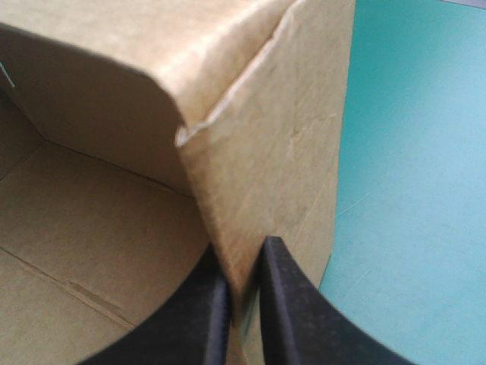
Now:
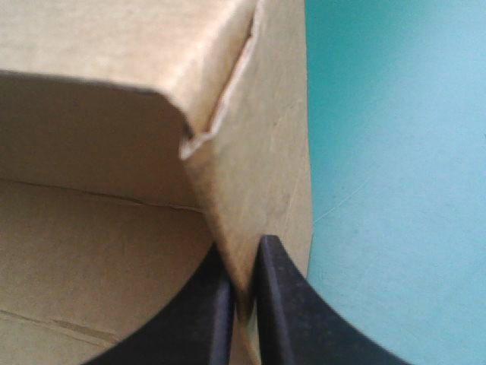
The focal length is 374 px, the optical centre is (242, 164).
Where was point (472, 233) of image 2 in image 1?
[459, 256]
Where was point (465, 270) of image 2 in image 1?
[450, 292]
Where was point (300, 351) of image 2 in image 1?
on the gripper
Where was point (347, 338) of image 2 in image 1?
on the gripper
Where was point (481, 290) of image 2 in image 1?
[464, 312]
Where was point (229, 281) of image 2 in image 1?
on the gripper
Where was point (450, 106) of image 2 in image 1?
[447, 137]
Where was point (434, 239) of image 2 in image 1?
[421, 259]
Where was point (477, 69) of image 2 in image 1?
[475, 105]
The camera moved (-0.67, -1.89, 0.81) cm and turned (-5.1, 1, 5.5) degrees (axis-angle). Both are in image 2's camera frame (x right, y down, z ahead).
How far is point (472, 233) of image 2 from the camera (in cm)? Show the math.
Same point in image 1: (459, 256)
Lens distortion: small
Corrected for the turn = (459, 256) rotated by (5.1, -1, -5.5) degrees = (453, 200)
Parallax in y = 200 - 233 = -33 px
Pixels from centre = 200 - 164 = 36 px
Depth = (focal length × move down - pixels from centre × move ahead) / parallax = (374 × (-1.89) - 36 × 0.81) / (-33) = (-706.86 - 29.16) / (-33) = -736.02 / (-33) = 22.3 cm
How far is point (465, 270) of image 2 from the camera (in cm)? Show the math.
Same point in image 1: (450, 292)
Lens distortion: small
Corrected for the turn = (450, 292) rotated by (5.1, -1, -5.5) degrees = (446, 236)
Parallax in y = 236 - 270 = -34 px
Pixels from centre = 236 - 164 = 72 px
Depth = (focal length × move down - pixels from centre × move ahead) / parallax = (374 × (-1.89) - 72 × 0.81) / (-34) = (-706.86 - 58.32) / (-34) = -765.18 / (-34) = 22.5 cm
